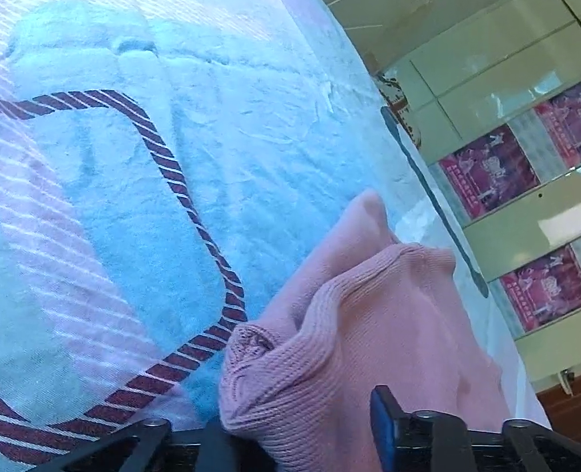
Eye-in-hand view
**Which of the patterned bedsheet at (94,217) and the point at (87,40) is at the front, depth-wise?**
The nearer one is the patterned bedsheet at (94,217).

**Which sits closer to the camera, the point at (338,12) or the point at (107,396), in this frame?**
It's the point at (107,396).

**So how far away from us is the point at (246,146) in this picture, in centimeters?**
Around 19.9 cm.

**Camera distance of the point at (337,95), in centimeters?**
That's 33.4 cm.

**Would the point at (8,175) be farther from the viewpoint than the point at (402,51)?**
No.

